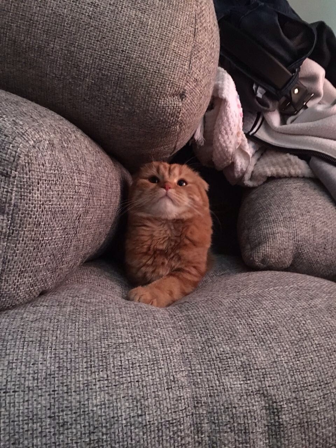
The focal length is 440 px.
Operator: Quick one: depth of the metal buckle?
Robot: approx. 88.7cm
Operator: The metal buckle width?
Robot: approx. 4.1cm
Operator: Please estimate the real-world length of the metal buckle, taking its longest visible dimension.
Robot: approx. 7.1cm
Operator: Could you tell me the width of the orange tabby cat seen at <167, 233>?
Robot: approx. 14.0cm
